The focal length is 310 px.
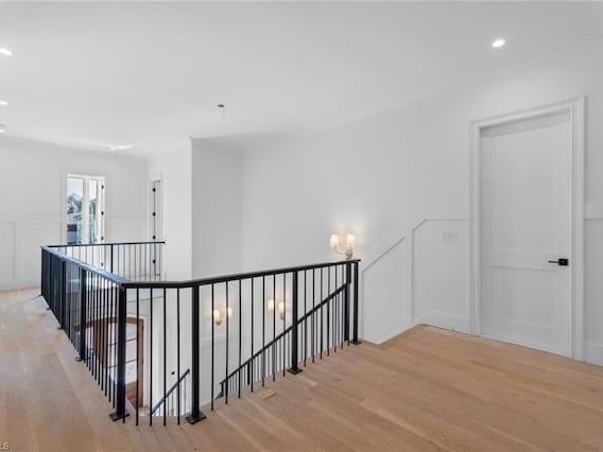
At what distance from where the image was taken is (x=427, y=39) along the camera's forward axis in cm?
276

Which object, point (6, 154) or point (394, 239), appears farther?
point (6, 154)

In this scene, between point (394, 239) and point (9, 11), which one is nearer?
point (9, 11)

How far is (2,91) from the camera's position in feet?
12.8

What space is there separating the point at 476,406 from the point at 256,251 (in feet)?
15.9

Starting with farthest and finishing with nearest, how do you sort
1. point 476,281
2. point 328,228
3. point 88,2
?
1. point 328,228
2. point 476,281
3. point 88,2

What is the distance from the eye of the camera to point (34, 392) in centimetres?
244

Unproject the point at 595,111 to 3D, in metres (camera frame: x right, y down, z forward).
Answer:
(2.66, -1.03, 2.80)

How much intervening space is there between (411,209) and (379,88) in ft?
5.12

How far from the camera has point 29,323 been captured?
4.07 m

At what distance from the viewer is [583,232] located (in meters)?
2.84

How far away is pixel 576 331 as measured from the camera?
9.45ft

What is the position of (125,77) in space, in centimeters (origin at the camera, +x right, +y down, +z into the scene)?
(-197, -166, 351)

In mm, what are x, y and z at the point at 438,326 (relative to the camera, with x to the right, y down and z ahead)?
(1668, 1214, 3755)

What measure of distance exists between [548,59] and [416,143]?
1467 mm

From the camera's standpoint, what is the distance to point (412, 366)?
279 centimetres

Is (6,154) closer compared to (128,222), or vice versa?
(6,154)

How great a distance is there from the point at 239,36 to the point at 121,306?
2388 mm

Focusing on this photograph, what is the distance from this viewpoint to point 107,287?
97.8 inches

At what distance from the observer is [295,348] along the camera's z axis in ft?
9.07

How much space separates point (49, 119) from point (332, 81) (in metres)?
4.51

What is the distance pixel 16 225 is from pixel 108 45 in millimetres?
5200

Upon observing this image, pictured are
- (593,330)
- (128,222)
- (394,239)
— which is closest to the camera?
(593,330)
